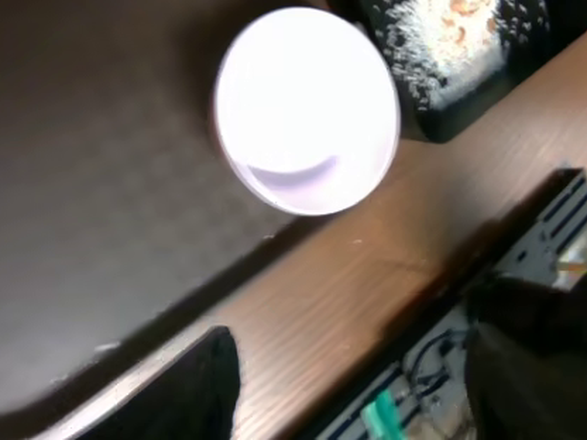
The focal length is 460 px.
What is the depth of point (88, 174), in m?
0.240
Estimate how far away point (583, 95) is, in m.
0.511
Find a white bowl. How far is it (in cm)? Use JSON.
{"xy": [306, 106], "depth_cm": 29.6}
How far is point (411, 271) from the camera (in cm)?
37.0
